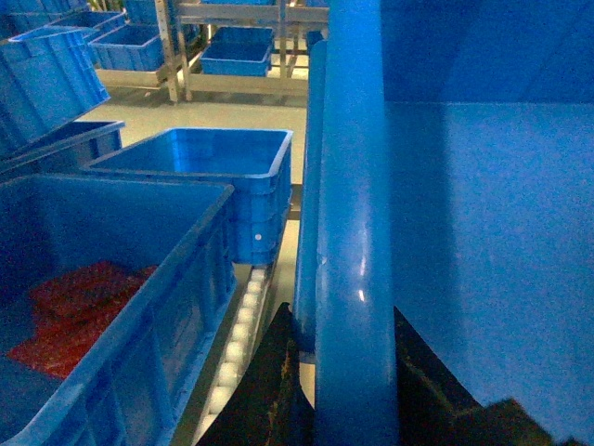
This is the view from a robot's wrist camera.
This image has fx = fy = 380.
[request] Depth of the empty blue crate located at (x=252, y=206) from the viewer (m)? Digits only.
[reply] 0.602
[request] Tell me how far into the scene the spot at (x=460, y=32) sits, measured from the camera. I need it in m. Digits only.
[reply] 0.226
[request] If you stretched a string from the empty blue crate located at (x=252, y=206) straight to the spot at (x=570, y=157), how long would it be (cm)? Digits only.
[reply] 43.3
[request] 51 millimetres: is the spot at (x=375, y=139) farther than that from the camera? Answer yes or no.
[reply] Yes.
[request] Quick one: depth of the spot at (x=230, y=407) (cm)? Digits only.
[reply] 6.6
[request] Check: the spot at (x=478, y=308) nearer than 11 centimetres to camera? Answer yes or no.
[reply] No.
